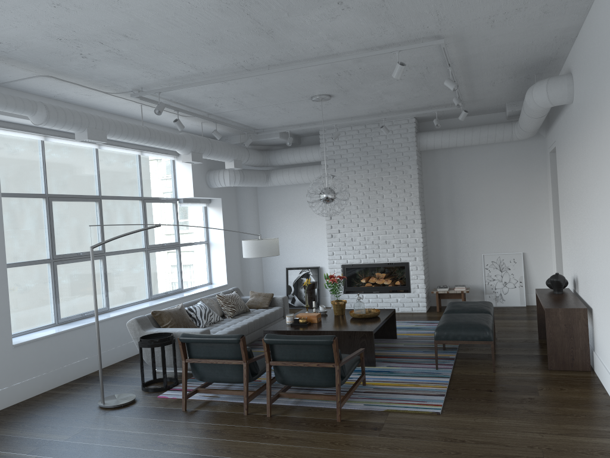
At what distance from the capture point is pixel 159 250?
27.2ft

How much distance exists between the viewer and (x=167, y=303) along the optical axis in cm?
787

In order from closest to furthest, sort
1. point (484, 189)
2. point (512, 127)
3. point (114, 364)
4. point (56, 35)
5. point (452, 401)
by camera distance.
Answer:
1. point (56, 35)
2. point (452, 401)
3. point (114, 364)
4. point (512, 127)
5. point (484, 189)

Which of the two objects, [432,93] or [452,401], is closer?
[452,401]

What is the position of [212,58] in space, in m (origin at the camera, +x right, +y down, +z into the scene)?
(-0.87, -1.60, 4.95)

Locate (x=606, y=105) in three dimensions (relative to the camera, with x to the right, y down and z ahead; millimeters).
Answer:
(2267, -931, 3978)

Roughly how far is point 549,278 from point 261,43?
13.6 ft

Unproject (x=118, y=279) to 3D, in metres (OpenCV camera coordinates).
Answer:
(-8.61, 2.36, 24.44)

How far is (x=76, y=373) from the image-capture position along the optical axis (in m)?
6.11

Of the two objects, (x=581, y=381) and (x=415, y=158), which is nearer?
(x=581, y=381)

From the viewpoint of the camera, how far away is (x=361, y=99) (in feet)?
23.4

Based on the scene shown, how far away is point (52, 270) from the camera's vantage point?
6.30 m

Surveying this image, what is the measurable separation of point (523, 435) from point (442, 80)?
4.18 meters

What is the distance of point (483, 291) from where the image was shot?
8982 millimetres

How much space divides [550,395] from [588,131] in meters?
2.37

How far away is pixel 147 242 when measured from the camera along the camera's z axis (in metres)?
8.02

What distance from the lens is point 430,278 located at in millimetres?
9280

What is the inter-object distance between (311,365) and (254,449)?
843 mm

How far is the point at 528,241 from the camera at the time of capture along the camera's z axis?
8721 millimetres

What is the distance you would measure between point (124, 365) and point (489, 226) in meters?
6.09

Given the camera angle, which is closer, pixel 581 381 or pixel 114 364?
pixel 581 381

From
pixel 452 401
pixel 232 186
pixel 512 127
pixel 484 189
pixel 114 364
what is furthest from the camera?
pixel 232 186

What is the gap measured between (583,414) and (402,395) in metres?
1.45
